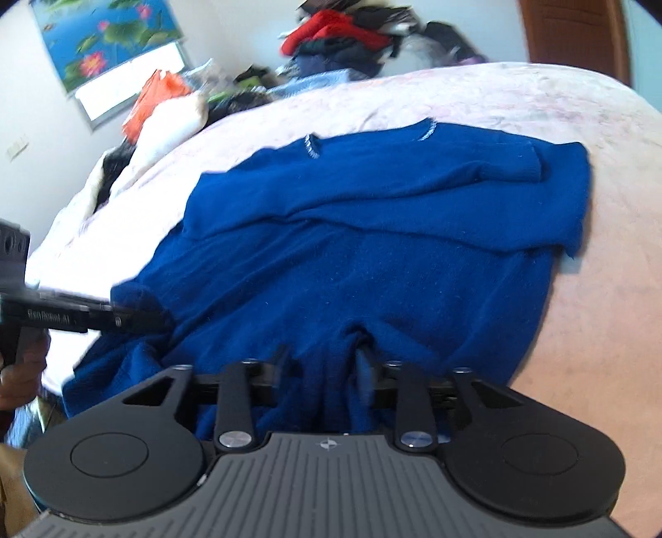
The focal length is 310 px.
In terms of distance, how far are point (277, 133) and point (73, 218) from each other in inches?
37.91

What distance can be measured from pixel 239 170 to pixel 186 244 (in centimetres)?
15.4

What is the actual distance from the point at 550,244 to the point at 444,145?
0.165 m

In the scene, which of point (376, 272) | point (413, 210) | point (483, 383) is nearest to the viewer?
point (483, 383)

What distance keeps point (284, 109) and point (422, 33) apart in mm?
1763

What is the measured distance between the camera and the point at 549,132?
26.9cm

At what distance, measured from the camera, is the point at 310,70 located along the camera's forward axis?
160.3 cm

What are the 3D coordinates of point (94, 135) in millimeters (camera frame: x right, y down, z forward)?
(-1783, -1089, 1678)

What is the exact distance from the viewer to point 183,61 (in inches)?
82.81

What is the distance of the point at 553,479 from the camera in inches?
1.42

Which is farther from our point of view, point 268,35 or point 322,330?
point 268,35

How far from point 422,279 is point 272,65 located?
3150 mm

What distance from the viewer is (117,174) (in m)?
1.022

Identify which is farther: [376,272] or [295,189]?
[295,189]

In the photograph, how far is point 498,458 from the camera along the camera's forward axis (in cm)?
4.6

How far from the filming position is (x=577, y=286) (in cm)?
14.6

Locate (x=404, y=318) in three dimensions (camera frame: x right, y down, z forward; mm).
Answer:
(41, 22, 162)

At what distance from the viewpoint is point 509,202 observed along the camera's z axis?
0.637 ft

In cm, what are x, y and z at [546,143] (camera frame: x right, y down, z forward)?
(21.3, -13.1, 22.3)

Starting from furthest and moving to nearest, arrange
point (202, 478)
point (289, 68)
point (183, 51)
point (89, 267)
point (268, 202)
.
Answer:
point (183, 51) > point (289, 68) > point (89, 267) > point (268, 202) > point (202, 478)

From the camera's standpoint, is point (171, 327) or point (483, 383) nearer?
point (483, 383)

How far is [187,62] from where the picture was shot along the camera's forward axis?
2148mm

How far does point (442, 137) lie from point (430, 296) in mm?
232
